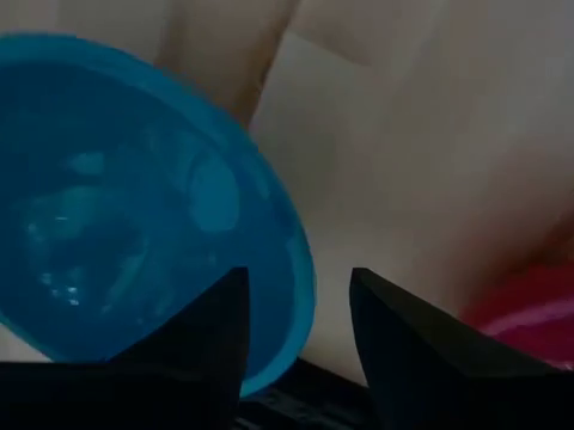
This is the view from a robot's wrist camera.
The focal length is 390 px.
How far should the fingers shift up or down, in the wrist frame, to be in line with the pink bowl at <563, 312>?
14 millimeters down
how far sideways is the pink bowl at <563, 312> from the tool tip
84 millimeters to the right
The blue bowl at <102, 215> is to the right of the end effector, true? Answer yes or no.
no
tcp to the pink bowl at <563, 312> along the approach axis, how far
6 millimeters
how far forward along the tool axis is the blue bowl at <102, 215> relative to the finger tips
74 millimeters
